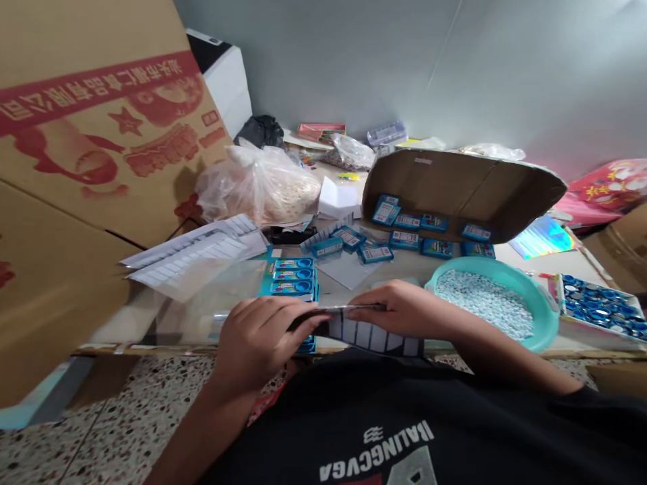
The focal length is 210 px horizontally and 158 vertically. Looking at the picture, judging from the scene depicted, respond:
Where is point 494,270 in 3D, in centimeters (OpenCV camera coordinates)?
(51.7, 11.2, 57.7)

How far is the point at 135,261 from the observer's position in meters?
0.606

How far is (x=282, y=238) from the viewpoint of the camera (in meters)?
0.697

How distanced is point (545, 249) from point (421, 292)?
2.935ft

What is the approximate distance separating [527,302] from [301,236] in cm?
69.5

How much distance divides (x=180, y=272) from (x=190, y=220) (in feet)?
0.712

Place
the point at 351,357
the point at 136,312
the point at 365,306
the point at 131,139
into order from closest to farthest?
the point at 365,306 < the point at 351,357 < the point at 131,139 < the point at 136,312

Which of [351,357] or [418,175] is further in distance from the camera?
[418,175]

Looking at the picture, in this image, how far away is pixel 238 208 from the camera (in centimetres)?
72.7

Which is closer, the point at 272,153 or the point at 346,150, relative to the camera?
the point at 272,153

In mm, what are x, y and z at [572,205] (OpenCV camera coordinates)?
(1460, -292, 1052)

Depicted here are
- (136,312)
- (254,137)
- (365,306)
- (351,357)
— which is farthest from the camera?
(254,137)

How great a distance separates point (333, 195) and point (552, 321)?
857 mm

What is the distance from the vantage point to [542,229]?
740mm

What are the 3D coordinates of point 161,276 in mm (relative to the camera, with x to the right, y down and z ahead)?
(-431, 121, 645)

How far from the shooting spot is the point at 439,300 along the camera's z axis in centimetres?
21.6

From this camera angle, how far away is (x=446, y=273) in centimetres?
58.6

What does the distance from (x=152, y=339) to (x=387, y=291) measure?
0.633 meters

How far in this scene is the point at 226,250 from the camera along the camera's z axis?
2.272 feet

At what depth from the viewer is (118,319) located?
2.170 ft

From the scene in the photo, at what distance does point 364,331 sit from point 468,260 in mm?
531

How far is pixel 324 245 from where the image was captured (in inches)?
25.32

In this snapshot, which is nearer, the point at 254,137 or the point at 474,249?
the point at 474,249
